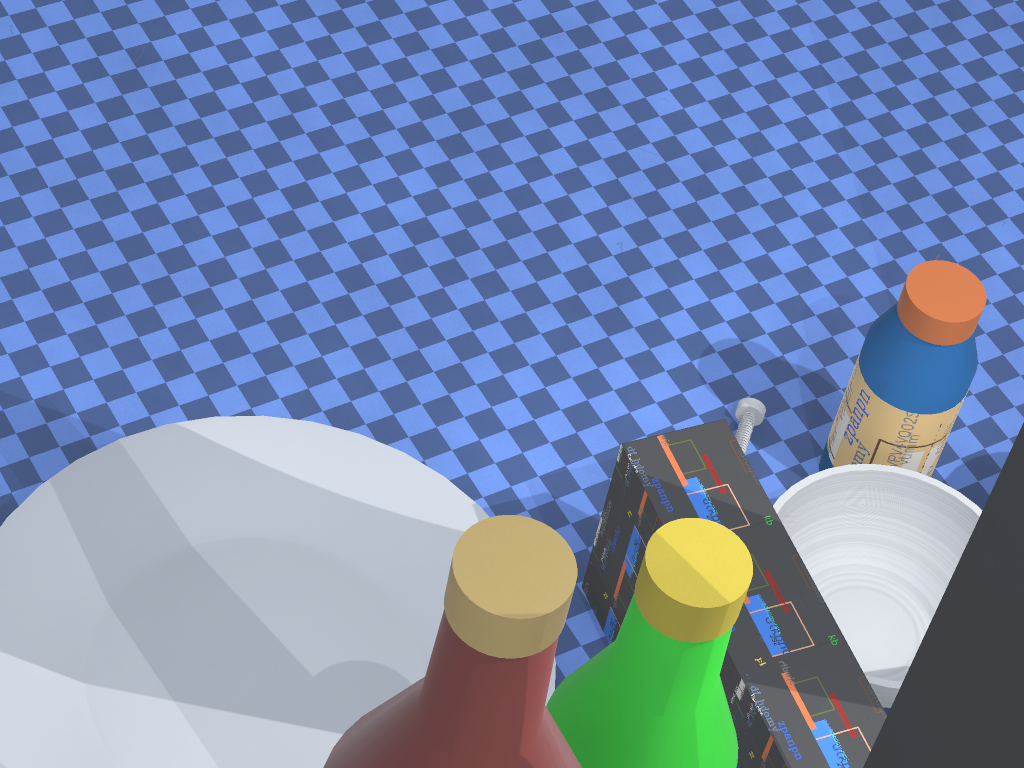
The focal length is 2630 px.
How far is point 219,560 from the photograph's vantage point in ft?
3.190

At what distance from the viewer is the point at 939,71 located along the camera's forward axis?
1.200 metres

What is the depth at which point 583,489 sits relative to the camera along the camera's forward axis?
102.1cm

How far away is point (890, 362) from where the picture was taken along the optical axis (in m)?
0.971

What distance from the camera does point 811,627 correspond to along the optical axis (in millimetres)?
883

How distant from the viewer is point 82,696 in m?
0.928

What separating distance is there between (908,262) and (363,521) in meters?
0.283

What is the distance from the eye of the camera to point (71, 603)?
3.107 feet

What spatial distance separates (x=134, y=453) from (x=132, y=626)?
6.9cm

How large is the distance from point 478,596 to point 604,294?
18.92 inches

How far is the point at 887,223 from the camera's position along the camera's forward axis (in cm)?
113.5

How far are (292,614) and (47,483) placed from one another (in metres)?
0.102

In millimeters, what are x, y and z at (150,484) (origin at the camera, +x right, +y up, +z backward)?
(-134, -37, -978)

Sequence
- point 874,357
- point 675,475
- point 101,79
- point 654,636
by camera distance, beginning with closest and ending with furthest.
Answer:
point 654,636 < point 675,475 < point 874,357 < point 101,79

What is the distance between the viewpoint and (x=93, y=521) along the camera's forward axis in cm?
96.5

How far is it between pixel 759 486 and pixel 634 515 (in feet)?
0.148

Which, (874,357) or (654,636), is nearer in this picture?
(654,636)

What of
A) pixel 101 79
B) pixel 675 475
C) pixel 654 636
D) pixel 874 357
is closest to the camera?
pixel 654 636

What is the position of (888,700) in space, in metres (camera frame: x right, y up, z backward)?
(0.135, -0.113, -0.940)

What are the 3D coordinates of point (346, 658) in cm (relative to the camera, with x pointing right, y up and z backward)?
(-6.0, -9.9, -95.3)

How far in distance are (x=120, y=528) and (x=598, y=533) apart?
0.176m
